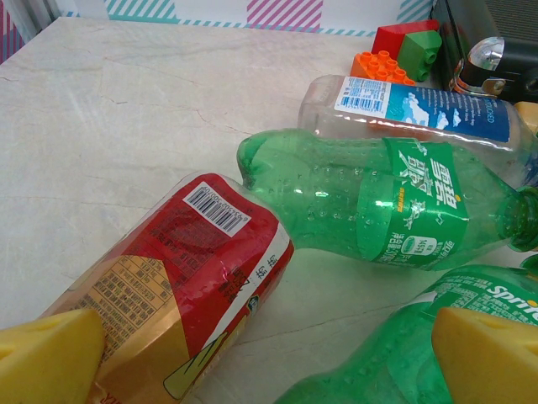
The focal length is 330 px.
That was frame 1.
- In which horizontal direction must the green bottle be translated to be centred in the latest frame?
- Left.
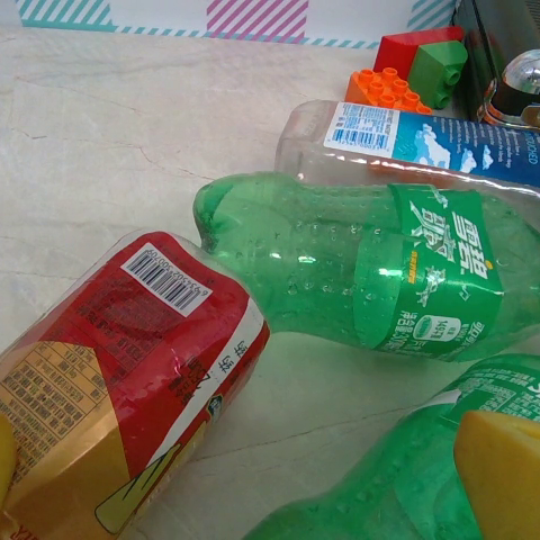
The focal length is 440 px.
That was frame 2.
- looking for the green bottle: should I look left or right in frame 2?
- Right.
